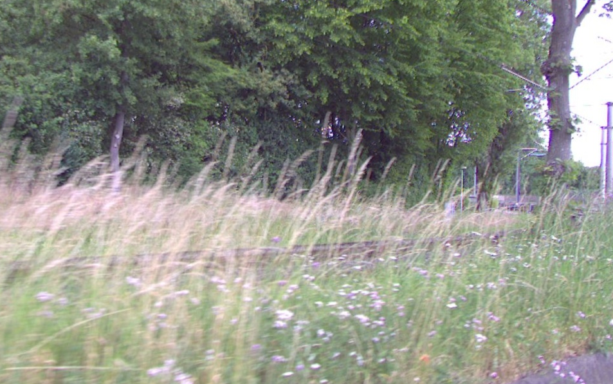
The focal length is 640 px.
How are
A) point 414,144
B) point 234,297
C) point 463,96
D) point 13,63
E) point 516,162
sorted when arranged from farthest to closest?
point 516,162 > point 463,96 > point 414,144 > point 13,63 > point 234,297

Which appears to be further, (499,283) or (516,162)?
(516,162)

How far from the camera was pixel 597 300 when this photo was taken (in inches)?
208

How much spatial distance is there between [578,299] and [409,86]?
23.2 metres

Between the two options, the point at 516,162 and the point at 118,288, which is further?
the point at 516,162

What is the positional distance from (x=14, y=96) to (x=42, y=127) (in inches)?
48.4

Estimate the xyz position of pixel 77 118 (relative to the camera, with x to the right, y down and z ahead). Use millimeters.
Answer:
(-6771, -2085, 18166)

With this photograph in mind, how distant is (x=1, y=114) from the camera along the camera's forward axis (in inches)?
626

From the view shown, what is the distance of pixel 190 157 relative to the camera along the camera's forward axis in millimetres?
21442

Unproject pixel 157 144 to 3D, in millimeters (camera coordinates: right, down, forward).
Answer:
(-4926, -1509, 20563)

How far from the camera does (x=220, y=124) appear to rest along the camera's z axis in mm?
22983

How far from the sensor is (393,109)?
27971 mm

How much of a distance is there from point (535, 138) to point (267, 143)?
109 ft

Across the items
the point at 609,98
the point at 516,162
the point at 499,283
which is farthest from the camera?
the point at 516,162

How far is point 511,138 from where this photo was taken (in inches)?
2124

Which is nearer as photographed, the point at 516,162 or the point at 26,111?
the point at 26,111

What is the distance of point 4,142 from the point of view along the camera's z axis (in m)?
16.2

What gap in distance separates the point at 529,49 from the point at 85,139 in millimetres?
32575

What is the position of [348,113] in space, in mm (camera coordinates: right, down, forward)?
(1673, -3139, 27295)

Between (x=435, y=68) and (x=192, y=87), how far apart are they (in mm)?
11558

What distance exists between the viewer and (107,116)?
19.4m

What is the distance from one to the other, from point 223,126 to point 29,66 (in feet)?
24.5

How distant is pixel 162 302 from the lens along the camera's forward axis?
9.27 metres
